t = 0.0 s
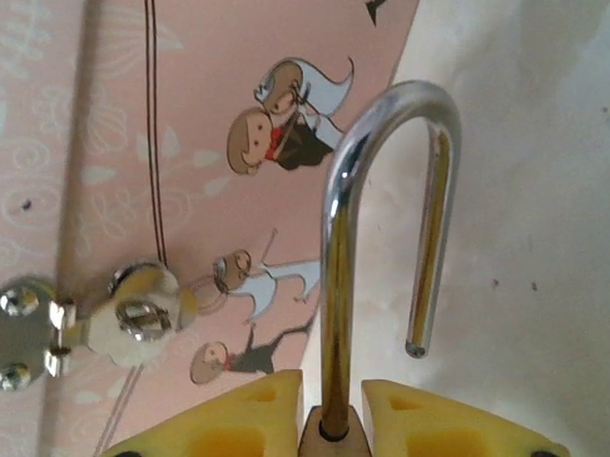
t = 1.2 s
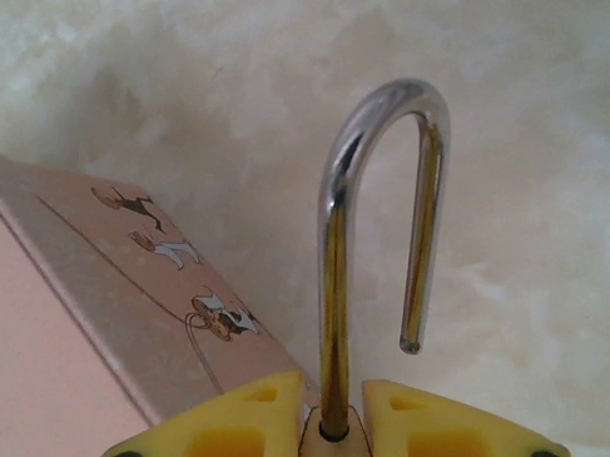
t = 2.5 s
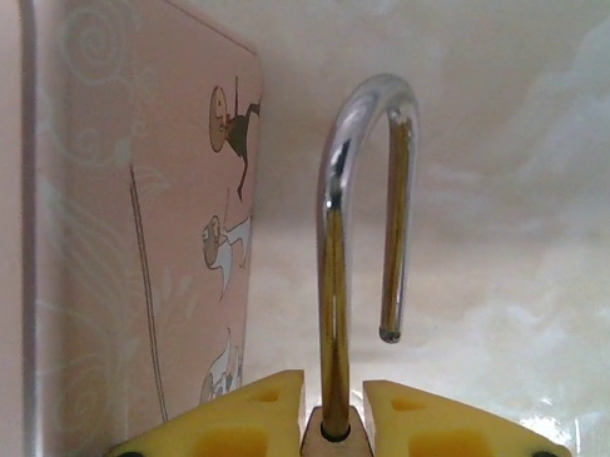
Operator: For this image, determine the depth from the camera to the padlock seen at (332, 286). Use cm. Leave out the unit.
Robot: 8.1
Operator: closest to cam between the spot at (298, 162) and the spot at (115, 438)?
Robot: spot at (115, 438)
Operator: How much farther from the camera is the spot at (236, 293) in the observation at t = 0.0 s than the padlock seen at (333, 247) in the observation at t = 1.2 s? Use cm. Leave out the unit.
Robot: 4.1
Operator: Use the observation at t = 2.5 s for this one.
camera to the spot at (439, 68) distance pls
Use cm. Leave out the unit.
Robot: 12.1
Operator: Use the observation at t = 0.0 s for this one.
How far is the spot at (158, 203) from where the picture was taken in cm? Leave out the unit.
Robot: 9.0
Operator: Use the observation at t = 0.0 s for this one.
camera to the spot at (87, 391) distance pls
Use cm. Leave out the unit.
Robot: 10.2
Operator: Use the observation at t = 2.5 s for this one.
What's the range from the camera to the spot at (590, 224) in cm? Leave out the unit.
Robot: 12.2
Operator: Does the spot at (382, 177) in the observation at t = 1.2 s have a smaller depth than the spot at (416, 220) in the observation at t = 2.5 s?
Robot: no
